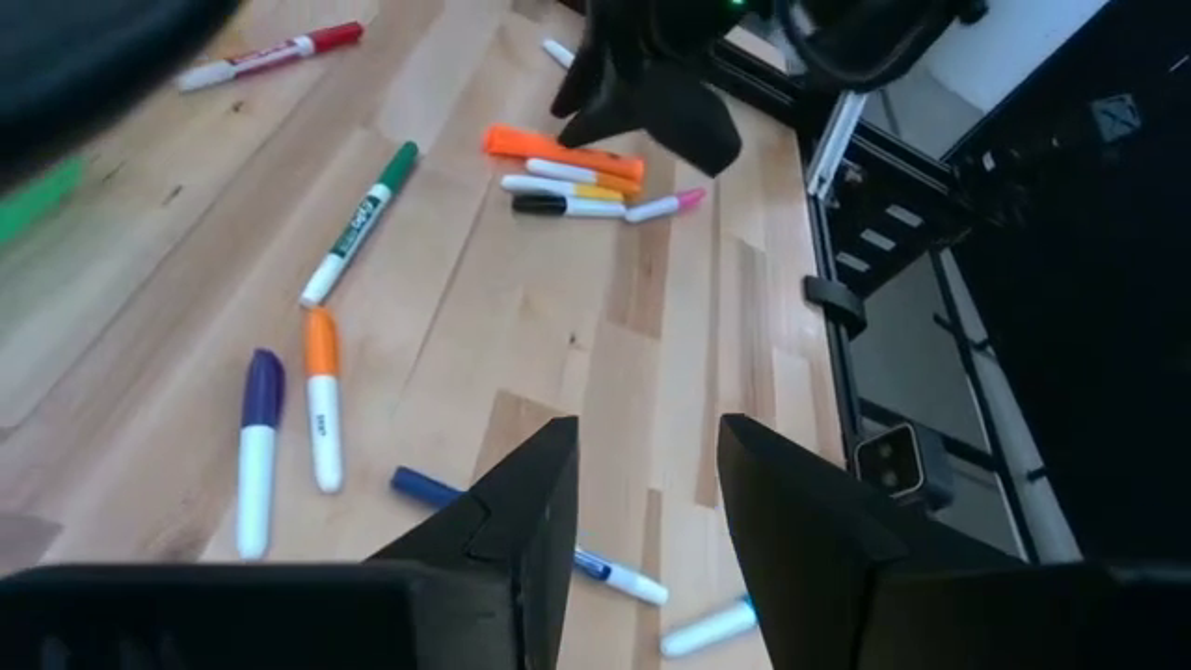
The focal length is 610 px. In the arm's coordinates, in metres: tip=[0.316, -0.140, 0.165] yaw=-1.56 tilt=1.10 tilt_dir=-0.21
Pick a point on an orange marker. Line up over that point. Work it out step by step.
Orange marker: pixel (514, 142)
Where the gripper would land: (446, 662)
Error right in the picture ≈ -0.012 m, ignoring height (the point only appears right of the landing spot because of the viewpoint)
Error up in the picture ≈ 0.316 m
Picture right, in the arm's axes = (cos(yaw), sin(yaw)) = (cos(-1.56), sin(-1.56)) = (0.011, -1.000)
Picture up, in the arm's axes = (-sin(yaw), cos(yaw)) = (1.000, 0.011)
Move = error right × picture right + error up × picture up = -0.012 × (0.011, -1.000) + 0.316 × (1.000, 0.011) = (0.316, 0.015) m
Goal = tip + move = (0.316, -0.140) + (0.316, 0.015) = (0.632, -0.125) m
Distance to move = √(0.316² + 0.015²) = 0.316 m
Already lined up (within 0.02 m)? 0.316 ≥ 0.02, so no
